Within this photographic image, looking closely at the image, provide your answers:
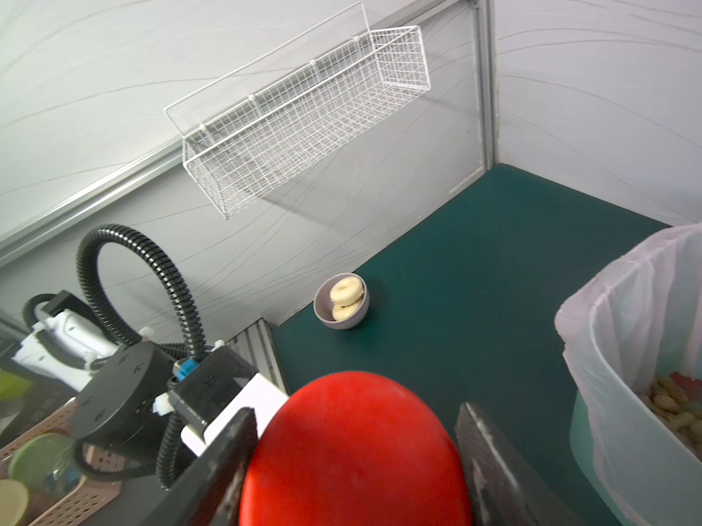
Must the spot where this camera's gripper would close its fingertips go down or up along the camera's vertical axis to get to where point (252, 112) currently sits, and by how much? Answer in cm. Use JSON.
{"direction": "up", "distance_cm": 29.6}

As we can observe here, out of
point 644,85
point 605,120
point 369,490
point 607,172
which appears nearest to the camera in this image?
point 369,490

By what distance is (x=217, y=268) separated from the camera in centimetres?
62.3

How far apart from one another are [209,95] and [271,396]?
19.82 inches

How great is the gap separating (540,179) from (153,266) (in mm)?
813

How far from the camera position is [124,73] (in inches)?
16.70

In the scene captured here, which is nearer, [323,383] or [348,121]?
[323,383]

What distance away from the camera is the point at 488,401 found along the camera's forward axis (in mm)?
449

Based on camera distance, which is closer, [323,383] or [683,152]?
[323,383]

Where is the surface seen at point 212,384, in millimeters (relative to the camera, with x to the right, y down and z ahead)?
(-70, 57, 151)

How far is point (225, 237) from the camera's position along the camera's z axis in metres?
0.602

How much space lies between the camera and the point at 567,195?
0.651 m

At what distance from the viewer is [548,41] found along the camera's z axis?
21.49 inches

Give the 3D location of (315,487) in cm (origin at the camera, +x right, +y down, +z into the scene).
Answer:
(-0.9, 5.4, 7.7)

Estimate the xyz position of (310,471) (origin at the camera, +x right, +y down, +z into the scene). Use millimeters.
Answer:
(-11, 51, 79)

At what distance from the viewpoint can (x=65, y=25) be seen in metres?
0.379

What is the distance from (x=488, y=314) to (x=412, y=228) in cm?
29.6

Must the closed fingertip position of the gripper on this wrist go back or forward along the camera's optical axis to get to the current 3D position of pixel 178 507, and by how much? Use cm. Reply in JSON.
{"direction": "back", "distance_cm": 3.7}

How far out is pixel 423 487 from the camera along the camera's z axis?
7.9cm

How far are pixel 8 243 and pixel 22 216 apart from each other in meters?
0.042

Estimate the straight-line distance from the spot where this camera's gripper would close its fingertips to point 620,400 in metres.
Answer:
0.210

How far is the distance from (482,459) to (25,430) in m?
1.016

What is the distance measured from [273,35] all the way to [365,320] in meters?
0.511

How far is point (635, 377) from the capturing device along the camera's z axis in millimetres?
293

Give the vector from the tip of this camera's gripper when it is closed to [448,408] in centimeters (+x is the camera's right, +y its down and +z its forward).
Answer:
(14.9, 16.2, 36.5)

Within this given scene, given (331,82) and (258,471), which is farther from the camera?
(331,82)

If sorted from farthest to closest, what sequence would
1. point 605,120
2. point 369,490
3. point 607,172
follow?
point 607,172 > point 605,120 > point 369,490
